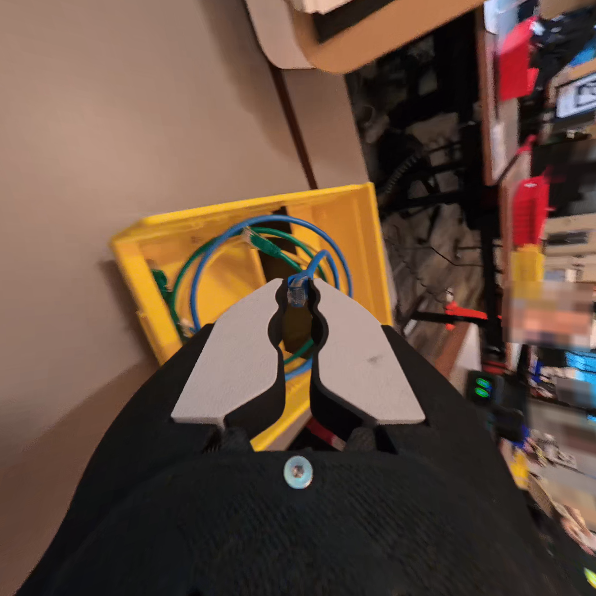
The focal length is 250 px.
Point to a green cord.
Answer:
[180,274]

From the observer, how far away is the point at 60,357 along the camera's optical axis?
0.21 metres

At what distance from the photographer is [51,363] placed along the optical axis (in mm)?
205

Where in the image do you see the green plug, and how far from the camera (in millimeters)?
(262, 245), 268 millimeters

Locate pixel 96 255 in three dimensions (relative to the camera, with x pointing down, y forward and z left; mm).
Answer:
(-38, 221, 178)

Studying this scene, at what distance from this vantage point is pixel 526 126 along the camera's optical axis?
2.09 metres

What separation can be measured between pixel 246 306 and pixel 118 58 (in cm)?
28.4

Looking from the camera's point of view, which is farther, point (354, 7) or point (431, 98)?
point (431, 98)

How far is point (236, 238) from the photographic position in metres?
0.27

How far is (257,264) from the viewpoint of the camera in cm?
33.1

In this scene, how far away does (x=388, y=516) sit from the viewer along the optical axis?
4.4 centimetres

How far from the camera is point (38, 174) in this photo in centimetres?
19.4

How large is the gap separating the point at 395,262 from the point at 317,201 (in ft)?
6.25

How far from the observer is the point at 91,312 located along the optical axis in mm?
221

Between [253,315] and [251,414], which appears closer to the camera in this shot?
[251,414]

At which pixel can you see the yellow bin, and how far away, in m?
(364, 226), 0.354 m

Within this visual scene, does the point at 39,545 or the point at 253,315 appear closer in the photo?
the point at 253,315

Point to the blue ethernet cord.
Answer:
[195,285]

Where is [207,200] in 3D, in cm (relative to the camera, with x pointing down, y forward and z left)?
(-11.2, 28.5, 10.4)

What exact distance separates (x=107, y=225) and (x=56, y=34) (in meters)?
0.14

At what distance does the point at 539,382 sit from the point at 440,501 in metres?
4.69
